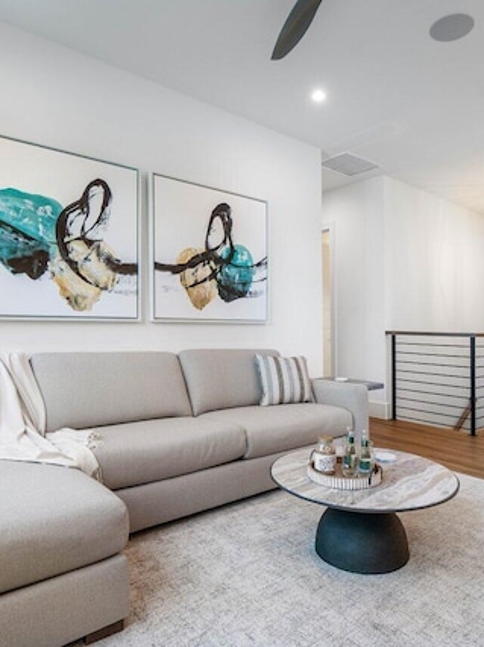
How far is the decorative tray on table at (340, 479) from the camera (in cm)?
188.1
